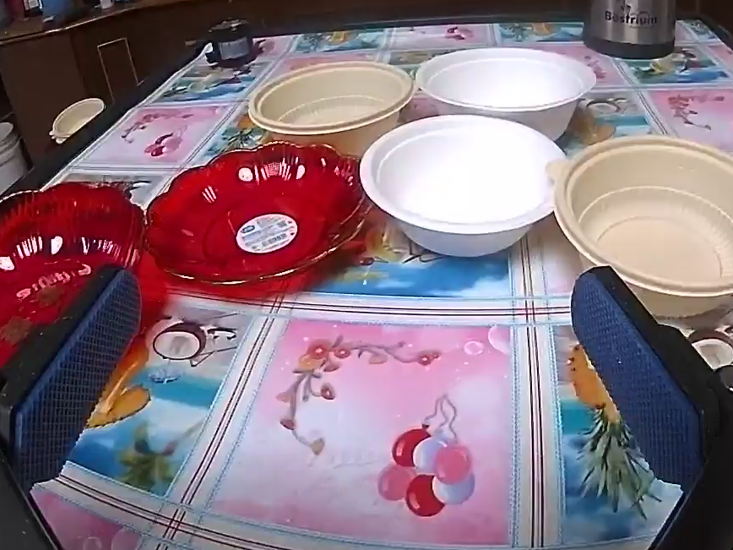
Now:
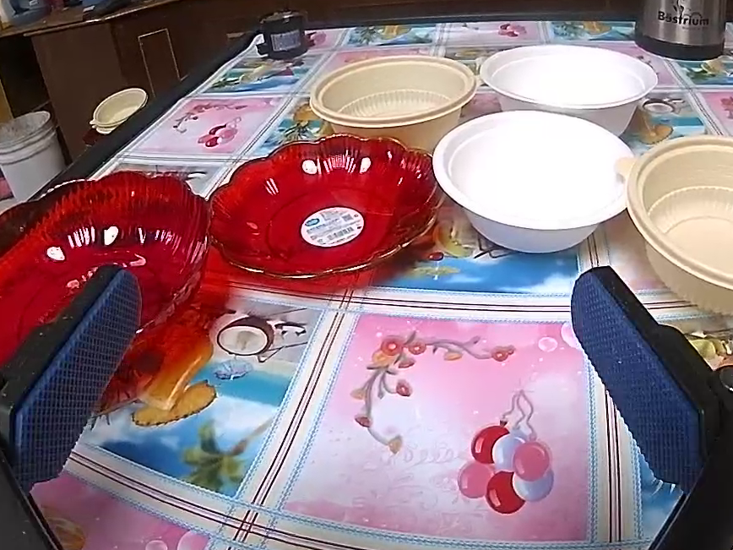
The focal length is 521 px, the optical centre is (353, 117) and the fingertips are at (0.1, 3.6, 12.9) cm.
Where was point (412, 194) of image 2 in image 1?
[345, 200]
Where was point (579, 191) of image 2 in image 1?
[509, 194]
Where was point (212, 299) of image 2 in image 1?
[149, 305]
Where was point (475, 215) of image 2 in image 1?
[401, 221]
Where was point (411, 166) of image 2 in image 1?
[344, 172]
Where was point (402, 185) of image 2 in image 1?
[336, 191]
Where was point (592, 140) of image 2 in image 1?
[523, 143]
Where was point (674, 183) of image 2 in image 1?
[610, 184]
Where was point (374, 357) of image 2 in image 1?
[301, 361]
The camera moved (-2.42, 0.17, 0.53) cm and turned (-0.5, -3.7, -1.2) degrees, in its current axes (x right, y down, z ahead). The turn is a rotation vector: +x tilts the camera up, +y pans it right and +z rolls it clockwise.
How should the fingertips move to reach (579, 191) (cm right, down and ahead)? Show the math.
In image 1: (509, 194)
Lens distortion: too large to triangulate
Depth by eye: about 31.5 cm
Right of the camera: about 14.8 cm
Down from the camera: about 4.8 cm
Offset = (right, down, depth) - fingertips = (14.8, 4.8, 31.5) - (0.1, 3.6, 12.9) = (14.7, 1.2, 18.6) cm
Would closing now pinch that exact spot? no
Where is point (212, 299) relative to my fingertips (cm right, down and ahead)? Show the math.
In image 1: (149, 305)
Lens distortion: too large to triangulate
Depth by eye: about 29.6 cm
Right of the camera: about -8.6 cm
Down from the camera: about 11.1 cm
Offset = (right, down, depth) - fingertips = (-8.6, 11.1, 29.6) - (0.1, 3.6, 12.9) = (-8.7, 7.5, 16.7) cm
Would closing now pinch that exact spot? no
